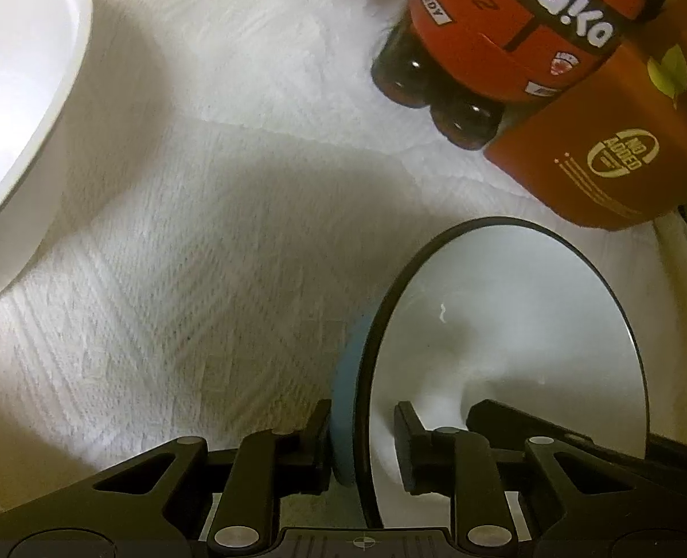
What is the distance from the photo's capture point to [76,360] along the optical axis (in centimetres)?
13.3

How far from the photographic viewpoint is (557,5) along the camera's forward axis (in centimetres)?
13.6

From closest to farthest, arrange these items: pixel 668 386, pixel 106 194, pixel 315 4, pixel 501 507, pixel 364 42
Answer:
pixel 501 507 → pixel 106 194 → pixel 315 4 → pixel 364 42 → pixel 668 386

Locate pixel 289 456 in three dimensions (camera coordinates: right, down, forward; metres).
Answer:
(-0.013, 0.042, 0.094)

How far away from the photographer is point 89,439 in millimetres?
126

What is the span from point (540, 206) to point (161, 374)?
0.25 meters

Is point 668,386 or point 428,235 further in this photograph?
point 668,386

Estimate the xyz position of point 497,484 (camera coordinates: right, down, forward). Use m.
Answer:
(0.029, 0.039, 0.071)

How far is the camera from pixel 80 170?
5.96 inches

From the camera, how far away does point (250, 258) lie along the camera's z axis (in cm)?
17.2

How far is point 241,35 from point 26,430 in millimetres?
201

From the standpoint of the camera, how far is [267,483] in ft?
0.24

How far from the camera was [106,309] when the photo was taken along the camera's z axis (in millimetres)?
143

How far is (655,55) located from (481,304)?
6.29 inches

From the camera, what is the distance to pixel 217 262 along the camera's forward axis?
0.17m

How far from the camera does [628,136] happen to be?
7.46 inches

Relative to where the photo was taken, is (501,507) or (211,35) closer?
(501,507)

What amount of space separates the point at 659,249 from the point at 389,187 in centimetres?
30.0

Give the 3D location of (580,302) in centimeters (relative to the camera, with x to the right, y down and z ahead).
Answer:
(10.1, 0.9, 16.3)

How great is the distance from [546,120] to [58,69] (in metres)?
0.23

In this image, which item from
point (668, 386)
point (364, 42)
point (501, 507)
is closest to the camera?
point (501, 507)

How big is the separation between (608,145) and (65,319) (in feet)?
0.91

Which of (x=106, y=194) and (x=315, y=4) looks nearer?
(x=106, y=194)
